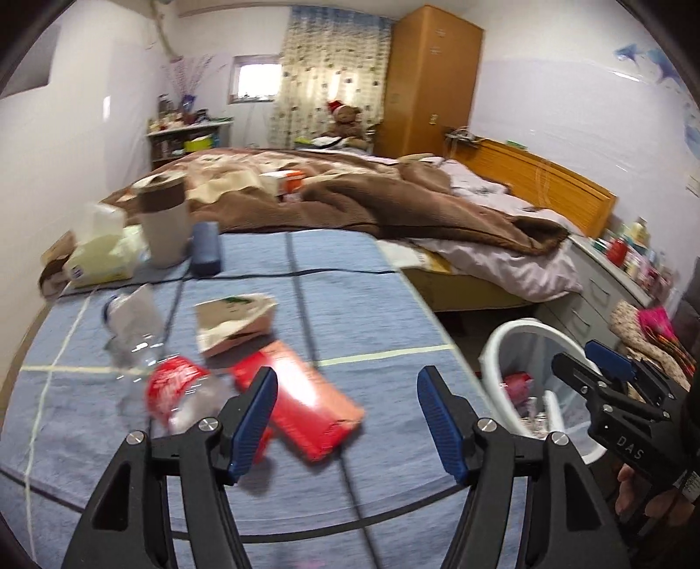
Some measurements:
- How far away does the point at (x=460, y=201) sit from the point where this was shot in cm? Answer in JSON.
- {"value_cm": 77.6}
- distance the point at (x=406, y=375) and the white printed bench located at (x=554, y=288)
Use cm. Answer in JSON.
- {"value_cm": null}
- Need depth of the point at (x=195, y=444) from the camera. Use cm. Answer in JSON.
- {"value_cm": 6.2}
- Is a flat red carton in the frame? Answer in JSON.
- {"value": true}
